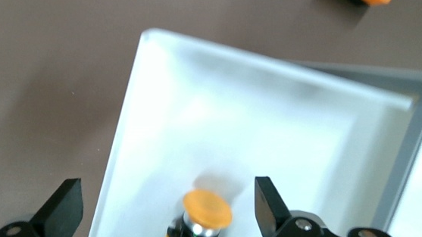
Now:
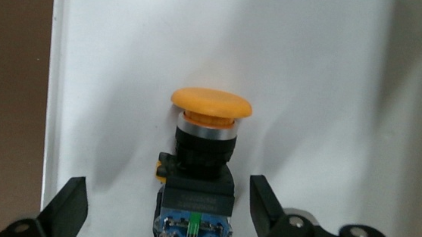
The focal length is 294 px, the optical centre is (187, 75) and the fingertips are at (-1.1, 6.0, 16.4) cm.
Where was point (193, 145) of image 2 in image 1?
out of view
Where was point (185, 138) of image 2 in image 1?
[186, 230]
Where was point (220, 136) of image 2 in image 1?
[208, 234]
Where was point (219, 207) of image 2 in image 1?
out of view
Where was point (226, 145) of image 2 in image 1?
out of view
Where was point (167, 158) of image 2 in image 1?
[173, 233]
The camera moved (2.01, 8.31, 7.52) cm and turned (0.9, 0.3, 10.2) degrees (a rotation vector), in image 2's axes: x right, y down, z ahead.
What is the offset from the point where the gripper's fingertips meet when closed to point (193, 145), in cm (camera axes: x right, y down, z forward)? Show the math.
In image 1: out of view, so can't triangulate
Estimated depth: about 15.4 cm
Right of the camera = (x - centre x) * depth / focal length = (193 - 187) * 15.4 / 294 = 0.3 cm
Down from the camera = (y - centre y) * depth / focal length = (145 - 75) * 15.4 / 294 = 3.7 cm
Offset = (right, down, depth) - fingertips = (0.3, 3.7, 15.4) - (-1.1, 6.0, 16.4) = (1.4, -2.3, -1.0) cm
Between the fingers? no
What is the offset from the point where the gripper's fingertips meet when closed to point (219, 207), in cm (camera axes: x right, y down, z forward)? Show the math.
In image 1: out of view, so can't triangulate
Estimated depth: about 15.2 cm
Right of the camera = (x - centre x) * depth / focal length = (219 - 187) * 15.2 / 294 = 1.7 cm
Down from the camera = (y - centre y) * depth / focal length = (207 - 75) * 15.2 / 294 = 6.8 cm
Offset = (right, down, depth) - fingertips = (1.7, 6.8, 15.2) - (-1.1, 6.0, 16.4) = (2.8, 0.8, -1.2) cm
Between the fingers? maybe
